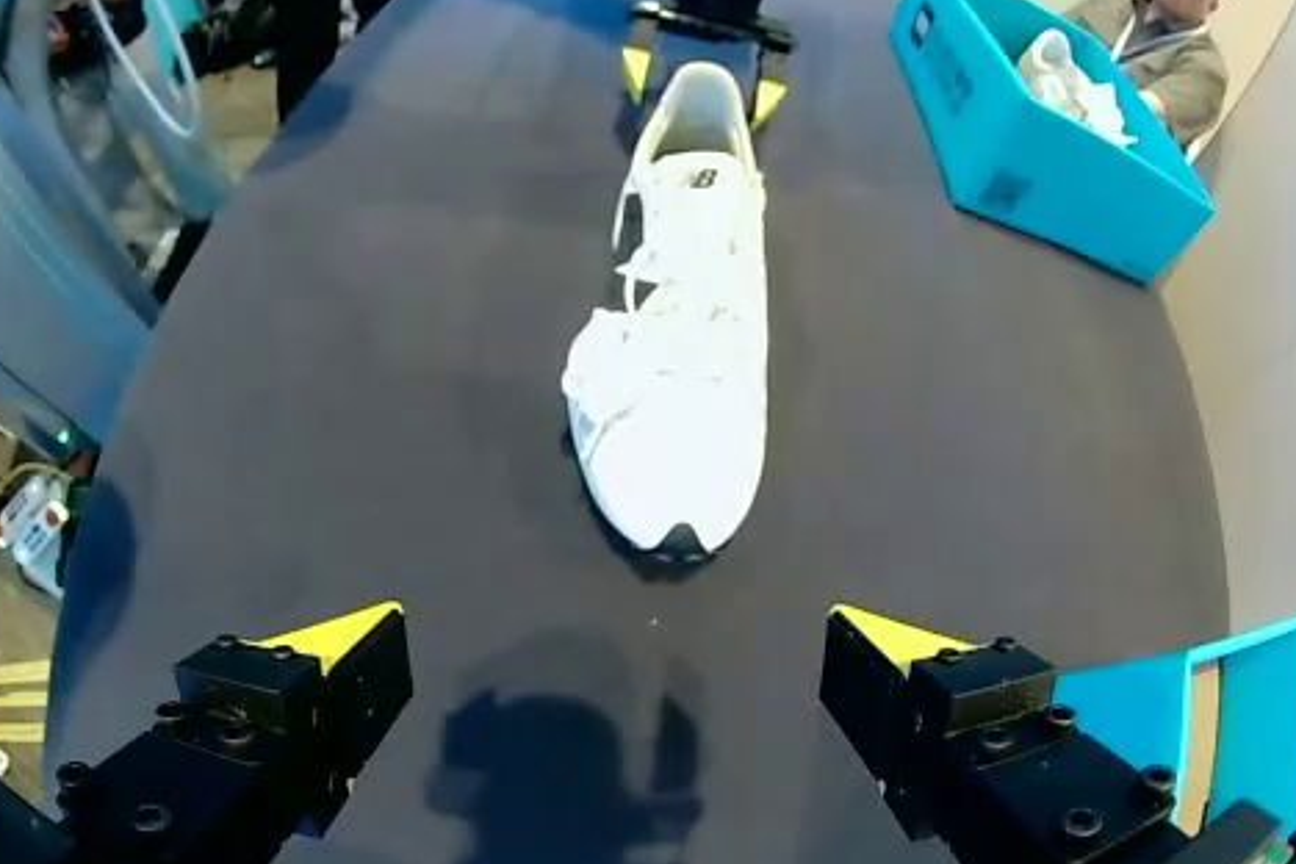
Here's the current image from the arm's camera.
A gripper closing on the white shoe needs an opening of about 3.6 in.
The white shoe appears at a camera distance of 10.8 in.
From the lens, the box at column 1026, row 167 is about 15.3 in away.
